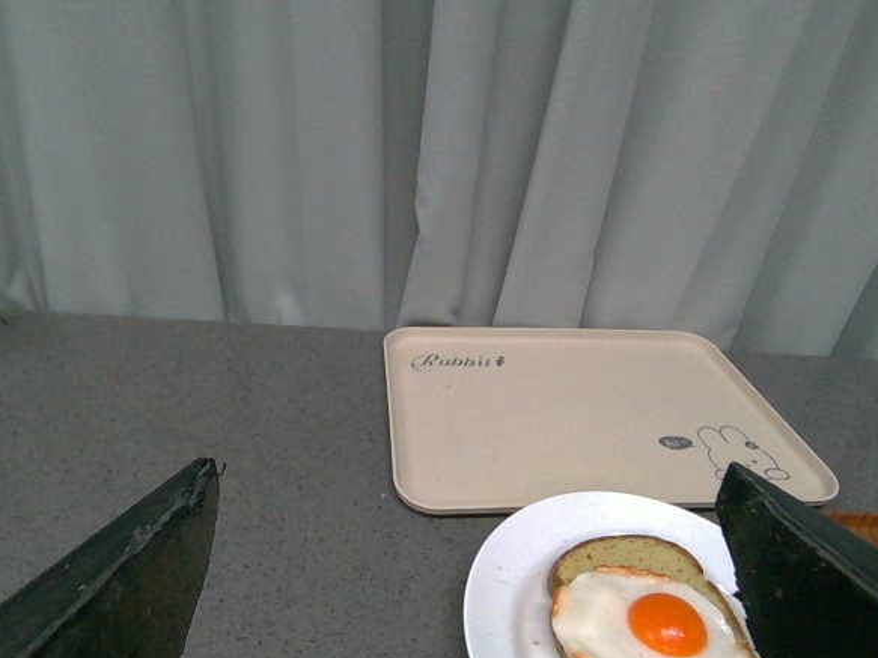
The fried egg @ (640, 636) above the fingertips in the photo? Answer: No.
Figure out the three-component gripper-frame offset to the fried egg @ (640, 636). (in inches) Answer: Right 4.7in / down 8.9in / forward 5.3in.
